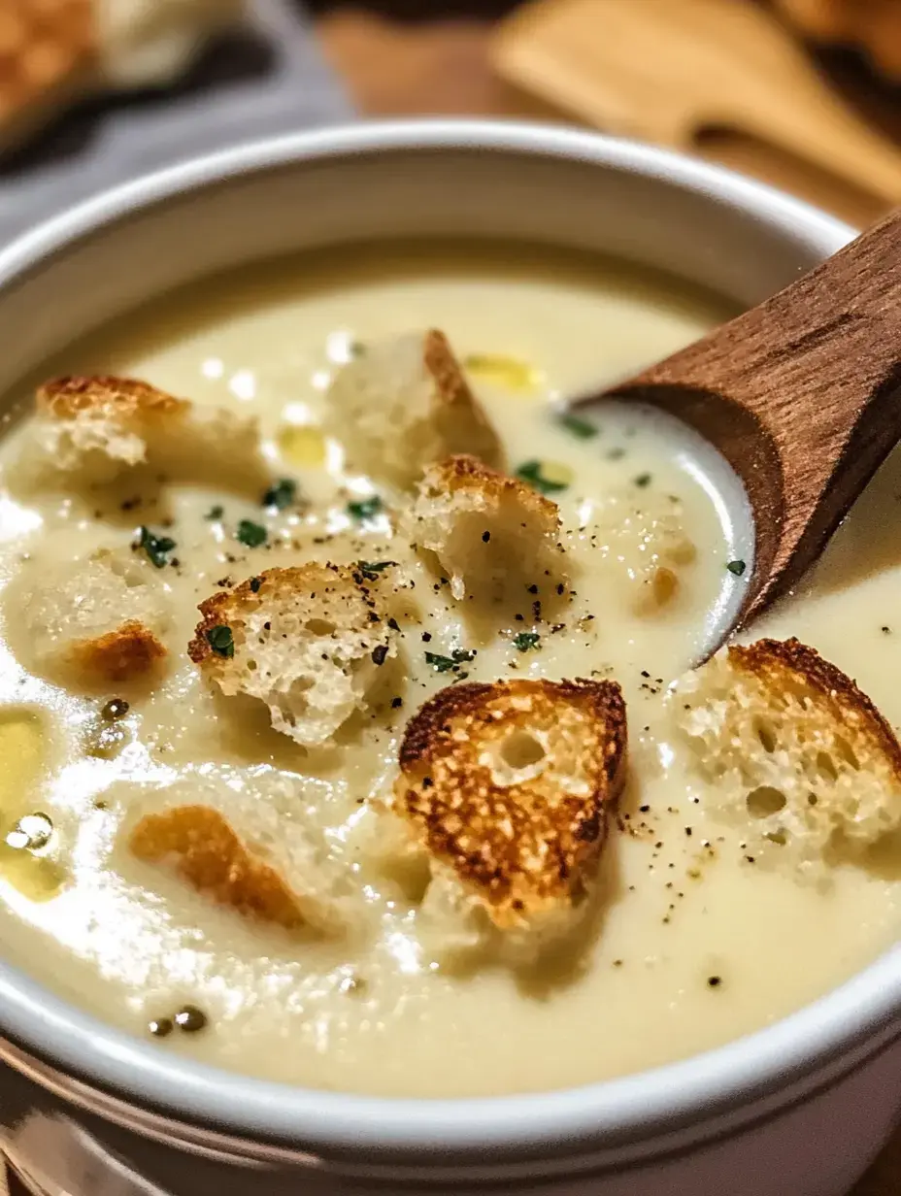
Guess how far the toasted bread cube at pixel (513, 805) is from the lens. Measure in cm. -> 22.6
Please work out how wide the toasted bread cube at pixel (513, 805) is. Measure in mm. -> 29
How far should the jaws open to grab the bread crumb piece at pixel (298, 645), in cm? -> 2.5
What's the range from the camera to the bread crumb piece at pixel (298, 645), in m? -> 0.248
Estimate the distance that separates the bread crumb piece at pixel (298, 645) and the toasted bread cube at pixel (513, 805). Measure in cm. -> 3.8
